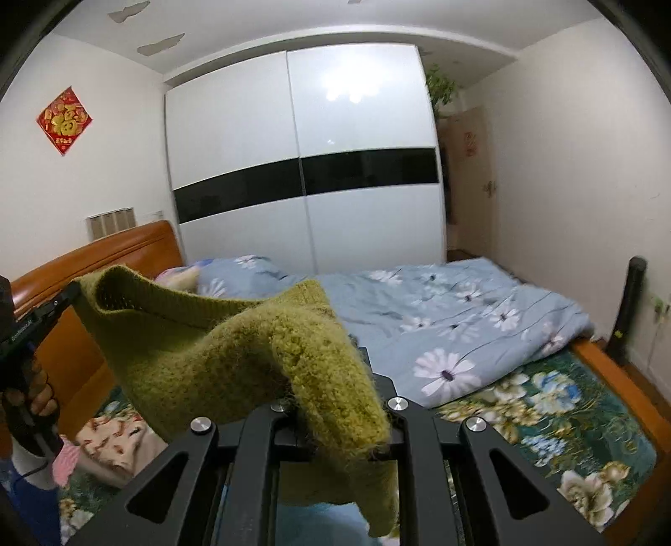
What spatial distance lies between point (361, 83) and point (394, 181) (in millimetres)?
794

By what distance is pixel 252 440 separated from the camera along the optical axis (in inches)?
2.44

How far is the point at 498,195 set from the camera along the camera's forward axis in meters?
2.286

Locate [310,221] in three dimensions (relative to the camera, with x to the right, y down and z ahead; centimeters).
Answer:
(-17.3, -48.0, 181.2)

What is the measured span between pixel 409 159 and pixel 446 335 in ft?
4.481

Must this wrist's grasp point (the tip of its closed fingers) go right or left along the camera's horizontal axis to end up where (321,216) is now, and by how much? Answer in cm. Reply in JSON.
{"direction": "left", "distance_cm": 10.1}

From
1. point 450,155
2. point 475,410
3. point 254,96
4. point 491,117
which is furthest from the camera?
point 450,155

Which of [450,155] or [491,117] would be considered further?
[450,155]

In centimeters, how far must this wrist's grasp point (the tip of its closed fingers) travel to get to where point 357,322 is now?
98.7

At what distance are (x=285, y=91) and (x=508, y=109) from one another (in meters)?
2.146

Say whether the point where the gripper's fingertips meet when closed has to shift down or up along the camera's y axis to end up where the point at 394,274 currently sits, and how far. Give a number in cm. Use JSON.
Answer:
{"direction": "up", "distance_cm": 12.3}

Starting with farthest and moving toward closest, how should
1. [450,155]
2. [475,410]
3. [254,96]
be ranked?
[450,155]
[254,96]
[475,410]

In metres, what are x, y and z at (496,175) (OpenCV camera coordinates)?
(1.770, -1.240, 2.217)

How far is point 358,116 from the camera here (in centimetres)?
151.9

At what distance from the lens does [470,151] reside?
252.1 centimetres

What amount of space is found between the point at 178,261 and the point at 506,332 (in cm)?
189.8

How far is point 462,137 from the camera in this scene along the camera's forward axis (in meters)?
2.571

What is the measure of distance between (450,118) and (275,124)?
2.544 meters

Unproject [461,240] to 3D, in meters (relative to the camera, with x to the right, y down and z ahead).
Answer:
(1.757, -0.661, 3.226)

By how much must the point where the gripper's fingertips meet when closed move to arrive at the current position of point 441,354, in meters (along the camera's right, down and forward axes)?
(0.344, 0.177, 0.634)

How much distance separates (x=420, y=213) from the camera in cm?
180.4

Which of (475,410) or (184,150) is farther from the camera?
(184,150)

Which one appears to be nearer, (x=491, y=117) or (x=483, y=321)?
(x=483, y=321)

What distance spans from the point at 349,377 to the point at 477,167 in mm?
3306

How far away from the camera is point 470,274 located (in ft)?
3.998

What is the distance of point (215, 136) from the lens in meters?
1.524

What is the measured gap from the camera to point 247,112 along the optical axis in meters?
1.471
